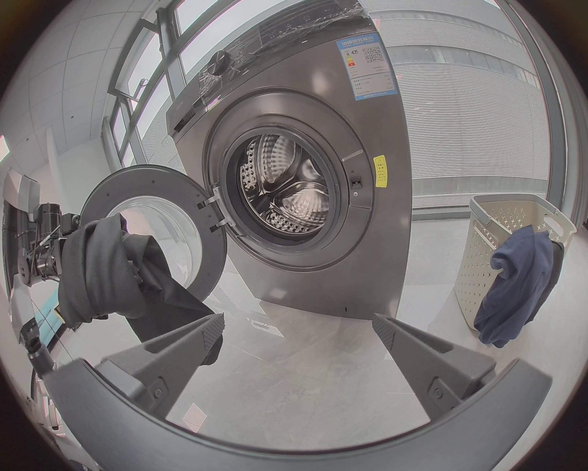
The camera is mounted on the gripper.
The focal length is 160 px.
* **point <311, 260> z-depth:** 0.426 m
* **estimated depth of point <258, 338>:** 0.541 m
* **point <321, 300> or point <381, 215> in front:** point <381, 215>
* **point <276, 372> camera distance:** 0.409 m
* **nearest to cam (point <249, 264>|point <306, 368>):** point <306, 368>
